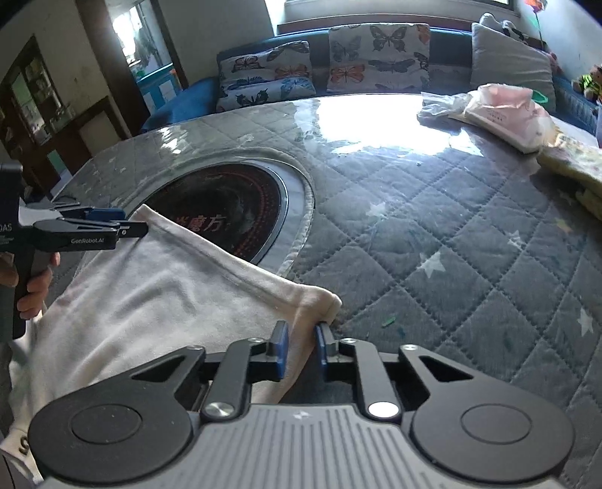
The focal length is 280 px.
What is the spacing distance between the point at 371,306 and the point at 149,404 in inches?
5.93

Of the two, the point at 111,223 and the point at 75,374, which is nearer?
the point at 75,374

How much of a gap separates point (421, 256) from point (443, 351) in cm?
7.5

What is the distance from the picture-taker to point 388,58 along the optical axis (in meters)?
1.225

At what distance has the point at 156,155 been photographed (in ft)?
1.464

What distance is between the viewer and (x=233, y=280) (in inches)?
8.41

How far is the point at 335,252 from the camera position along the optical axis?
0.215 m

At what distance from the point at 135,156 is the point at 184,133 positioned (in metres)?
0.121

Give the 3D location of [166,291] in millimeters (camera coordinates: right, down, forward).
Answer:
(-117, 27, 223)

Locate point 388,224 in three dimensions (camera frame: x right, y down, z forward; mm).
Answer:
(73, -30, 222)

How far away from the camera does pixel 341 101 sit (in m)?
0.424

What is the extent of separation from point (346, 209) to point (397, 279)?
0.084 metres

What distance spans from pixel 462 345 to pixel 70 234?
1.015 ft

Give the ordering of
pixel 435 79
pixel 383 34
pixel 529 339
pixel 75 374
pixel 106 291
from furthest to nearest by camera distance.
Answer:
1. pixel 435 79
2. pixel 383 34
3. pixel 106 291
4. pixel 75 374
5. pixel 529 339

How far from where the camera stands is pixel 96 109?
183.9 cm

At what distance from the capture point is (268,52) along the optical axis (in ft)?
4.433

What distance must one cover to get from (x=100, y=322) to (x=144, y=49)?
167.36 inches

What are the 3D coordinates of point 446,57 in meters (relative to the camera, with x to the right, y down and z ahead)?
(0.877, -1.224, 1.177)

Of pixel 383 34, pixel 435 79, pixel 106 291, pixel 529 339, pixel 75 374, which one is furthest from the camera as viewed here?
pixel 435 79

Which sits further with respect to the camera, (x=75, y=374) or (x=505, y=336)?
(x=75, y=374)

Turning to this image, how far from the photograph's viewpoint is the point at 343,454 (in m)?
0.043

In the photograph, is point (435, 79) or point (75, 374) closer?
point (75, 374)

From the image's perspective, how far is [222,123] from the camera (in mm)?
462
